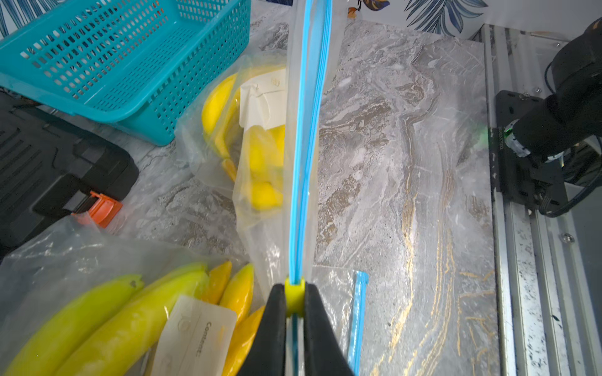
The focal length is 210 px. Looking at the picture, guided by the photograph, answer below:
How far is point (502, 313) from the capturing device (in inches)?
9.05

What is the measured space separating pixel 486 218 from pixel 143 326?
1.266ft

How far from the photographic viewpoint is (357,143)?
331mm

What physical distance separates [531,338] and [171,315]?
35.0cm

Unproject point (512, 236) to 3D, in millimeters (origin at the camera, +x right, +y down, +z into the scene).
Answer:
(272, 69, 265)

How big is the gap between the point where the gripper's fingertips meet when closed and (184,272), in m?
0.142

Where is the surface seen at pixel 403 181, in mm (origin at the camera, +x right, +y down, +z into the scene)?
(153, 6, 301)

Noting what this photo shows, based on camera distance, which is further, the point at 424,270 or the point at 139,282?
the point at 424,270

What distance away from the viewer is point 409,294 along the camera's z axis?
239 millimetres

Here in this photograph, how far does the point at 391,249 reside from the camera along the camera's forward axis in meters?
0.260

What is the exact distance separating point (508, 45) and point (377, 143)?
1.280ft

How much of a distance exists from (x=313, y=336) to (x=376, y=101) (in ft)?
1.229

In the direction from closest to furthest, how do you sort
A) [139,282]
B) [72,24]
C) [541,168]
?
[139,282] < [541,168] < [72,24]

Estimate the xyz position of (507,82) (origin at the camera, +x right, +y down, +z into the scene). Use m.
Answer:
(0.388, -0.163, 0.386)

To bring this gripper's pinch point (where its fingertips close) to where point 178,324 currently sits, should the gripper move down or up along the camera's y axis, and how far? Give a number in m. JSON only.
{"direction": "down", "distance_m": 0.056}

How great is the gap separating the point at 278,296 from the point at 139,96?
0.861 feet

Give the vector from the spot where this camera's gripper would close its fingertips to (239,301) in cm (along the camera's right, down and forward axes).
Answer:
(-5.8, 6.6, 11.5)

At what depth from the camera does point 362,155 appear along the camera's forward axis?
0.322 m

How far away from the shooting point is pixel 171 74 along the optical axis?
0.273 m

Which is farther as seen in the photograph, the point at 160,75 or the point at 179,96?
the point at 179,96

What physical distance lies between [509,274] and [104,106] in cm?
64.3

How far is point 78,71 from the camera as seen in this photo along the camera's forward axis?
35.4 centimetres

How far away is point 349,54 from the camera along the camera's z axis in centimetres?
42.9

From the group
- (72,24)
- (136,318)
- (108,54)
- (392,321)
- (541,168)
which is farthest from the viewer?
(108,54)

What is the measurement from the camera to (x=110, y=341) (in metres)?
0.149

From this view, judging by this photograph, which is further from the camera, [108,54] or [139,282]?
[108,54]

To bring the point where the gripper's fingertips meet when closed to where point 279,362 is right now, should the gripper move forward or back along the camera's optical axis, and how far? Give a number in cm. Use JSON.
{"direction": "back", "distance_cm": 3.6}
